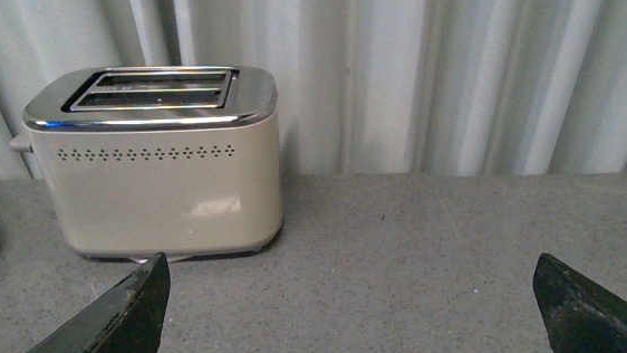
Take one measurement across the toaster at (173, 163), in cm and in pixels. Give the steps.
True size ≈ 23.9 cm
Edges: (38, 163), (278, 163)
Size in the image = 278 - 38 = 240 px
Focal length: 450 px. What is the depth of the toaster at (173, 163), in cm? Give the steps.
Depth = focal length × true size / size in the image = 450 × 23.9 / 240 = 44.8 cm
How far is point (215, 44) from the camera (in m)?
0.62
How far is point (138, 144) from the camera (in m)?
0.42
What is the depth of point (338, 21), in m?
0.60
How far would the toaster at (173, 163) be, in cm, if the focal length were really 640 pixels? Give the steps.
Depth = focal length × true size / size in the image = 640 × 23.9 / 240 = 63.7 cm
